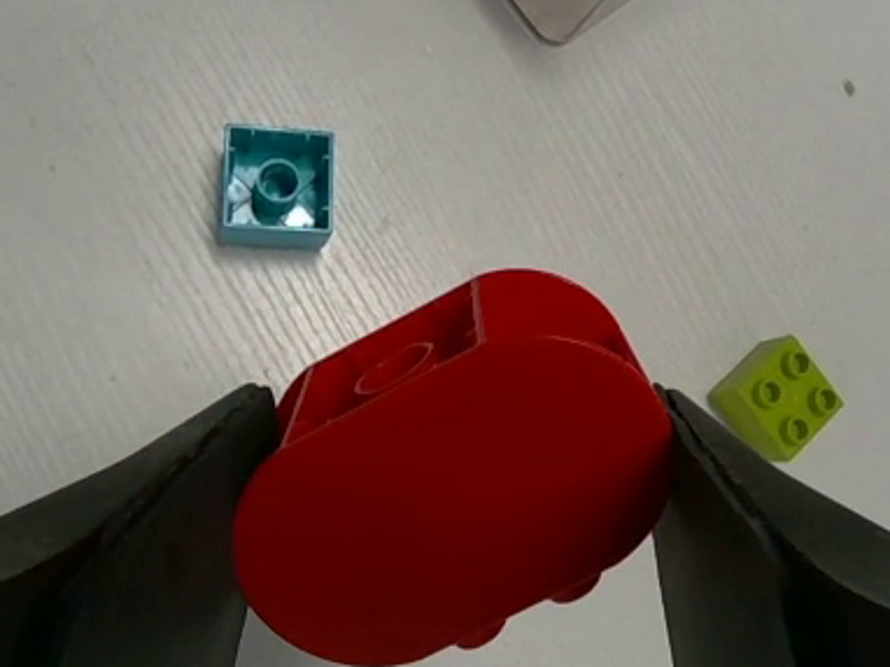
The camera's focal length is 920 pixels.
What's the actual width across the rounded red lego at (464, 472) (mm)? Around 62 millimetres
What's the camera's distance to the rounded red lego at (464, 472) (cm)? Around 12.1 centimetres
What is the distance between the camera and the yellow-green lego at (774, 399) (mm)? Around 311 millimetres
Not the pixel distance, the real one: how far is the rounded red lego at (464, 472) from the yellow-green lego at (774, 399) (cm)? Around 21.4 centimetres
